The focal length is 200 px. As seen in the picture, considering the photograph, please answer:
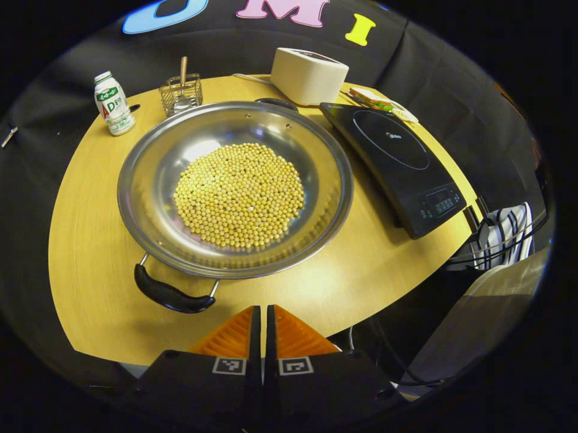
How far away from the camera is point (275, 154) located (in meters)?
0.282

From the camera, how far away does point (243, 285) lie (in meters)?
0.204

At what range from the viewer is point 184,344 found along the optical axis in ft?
0.493

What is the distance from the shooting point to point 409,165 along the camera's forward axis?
29.9cm

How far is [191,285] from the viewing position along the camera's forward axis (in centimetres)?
18.9

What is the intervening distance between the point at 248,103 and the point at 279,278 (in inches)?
11.23

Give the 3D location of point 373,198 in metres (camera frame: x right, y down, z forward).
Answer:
(0.145, -0.034, 0.305)

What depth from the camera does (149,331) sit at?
5.71 inches

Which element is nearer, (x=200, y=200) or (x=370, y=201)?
(x=200, y=200)

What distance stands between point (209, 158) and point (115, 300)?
0.892 feet

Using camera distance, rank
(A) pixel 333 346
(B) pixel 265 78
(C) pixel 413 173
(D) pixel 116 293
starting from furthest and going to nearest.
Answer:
1. (B) pixel 265 78
2. (C) pixel 413 173
3. (D) pixel 116 293
4. (A) pixel 333 346

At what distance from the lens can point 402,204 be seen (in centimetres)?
24.8

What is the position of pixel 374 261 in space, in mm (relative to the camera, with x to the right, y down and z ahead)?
(125, 72, 252)

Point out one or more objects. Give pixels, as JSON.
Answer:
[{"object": "round wooden table", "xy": [89, 252]}]

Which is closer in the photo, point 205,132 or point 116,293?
point 116,293

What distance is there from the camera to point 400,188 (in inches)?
10.30

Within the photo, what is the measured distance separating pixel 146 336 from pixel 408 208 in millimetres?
404

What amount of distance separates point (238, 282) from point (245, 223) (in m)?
0.081
